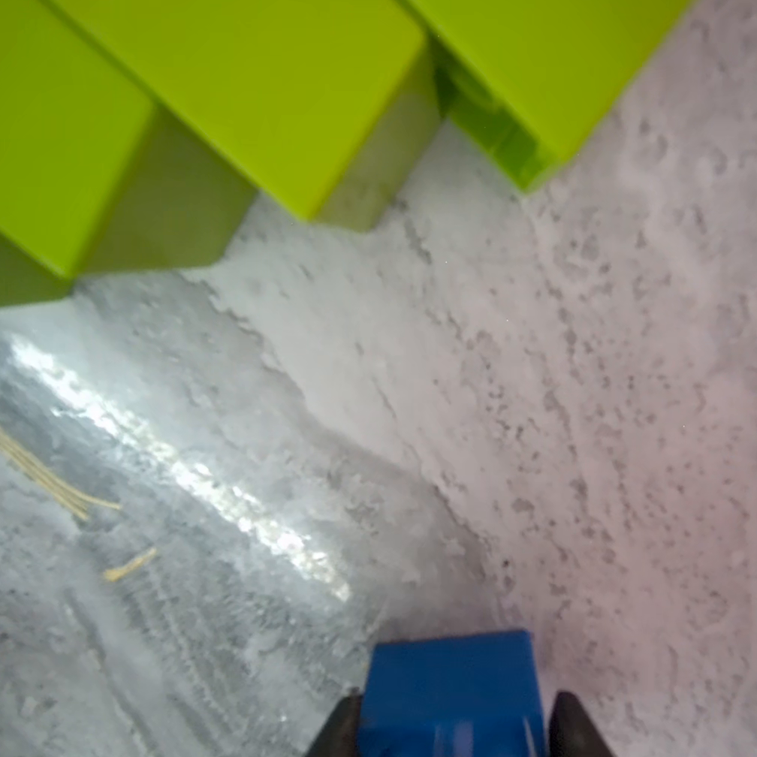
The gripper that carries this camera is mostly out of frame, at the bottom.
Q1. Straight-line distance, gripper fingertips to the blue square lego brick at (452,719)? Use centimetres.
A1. 1.4 cm.

